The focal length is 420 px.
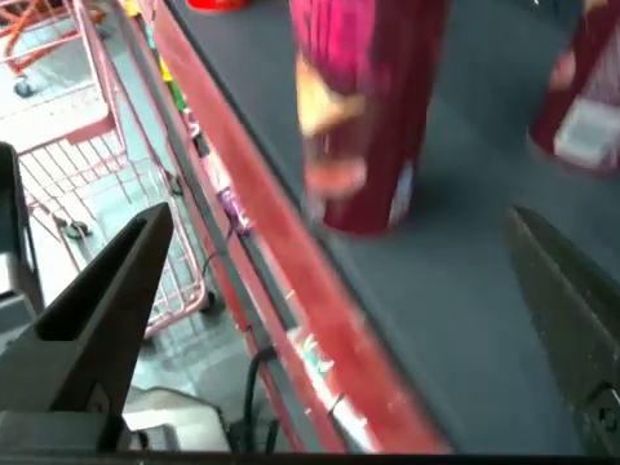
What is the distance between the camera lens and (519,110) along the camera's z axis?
0.31 metres

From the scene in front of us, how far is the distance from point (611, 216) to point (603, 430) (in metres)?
0.21

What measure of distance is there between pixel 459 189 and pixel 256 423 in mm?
939

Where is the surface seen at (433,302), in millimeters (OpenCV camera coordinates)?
(63, 36, 217)

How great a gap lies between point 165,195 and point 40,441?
1431 mm

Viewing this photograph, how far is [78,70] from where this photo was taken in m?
1.99

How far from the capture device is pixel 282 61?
0.36m

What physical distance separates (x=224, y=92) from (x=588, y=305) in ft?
1.02

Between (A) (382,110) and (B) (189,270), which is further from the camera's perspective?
(B) (189,270)

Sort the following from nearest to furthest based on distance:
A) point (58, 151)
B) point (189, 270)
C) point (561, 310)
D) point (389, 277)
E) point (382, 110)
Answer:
1. point (561, 310)
2. point (382, 110)
3. point (389, 277)
4. point (58, 151)
5. point (189, 270)

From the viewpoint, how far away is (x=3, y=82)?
6.081 feet

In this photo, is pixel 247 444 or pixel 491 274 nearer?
pixel 491 274

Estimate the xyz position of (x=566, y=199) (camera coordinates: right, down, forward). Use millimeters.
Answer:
(155, -20, 258)

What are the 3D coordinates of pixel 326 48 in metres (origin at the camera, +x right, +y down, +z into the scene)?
(0.006, -0.067, 0.156)

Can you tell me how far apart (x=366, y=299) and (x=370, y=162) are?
0.07 meters

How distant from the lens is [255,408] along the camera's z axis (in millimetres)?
1045

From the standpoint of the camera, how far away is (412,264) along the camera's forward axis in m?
0.23

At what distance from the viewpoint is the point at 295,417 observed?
3.149 ft

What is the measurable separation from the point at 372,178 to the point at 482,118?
0.497 feet

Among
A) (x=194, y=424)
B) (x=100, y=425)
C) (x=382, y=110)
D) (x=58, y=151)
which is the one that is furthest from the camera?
(x=194, y=424)

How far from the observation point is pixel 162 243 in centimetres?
11.7

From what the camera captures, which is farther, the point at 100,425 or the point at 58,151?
the point at 58,151

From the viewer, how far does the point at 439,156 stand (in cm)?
28.4
